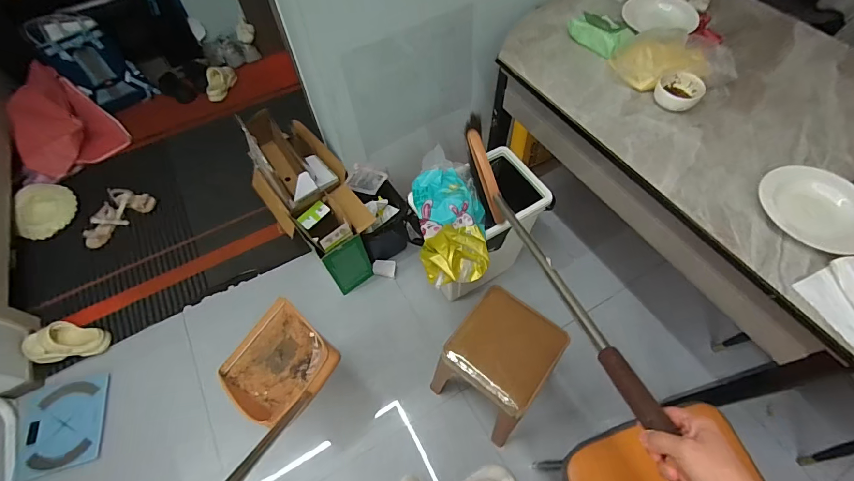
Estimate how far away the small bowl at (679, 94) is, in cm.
95.3
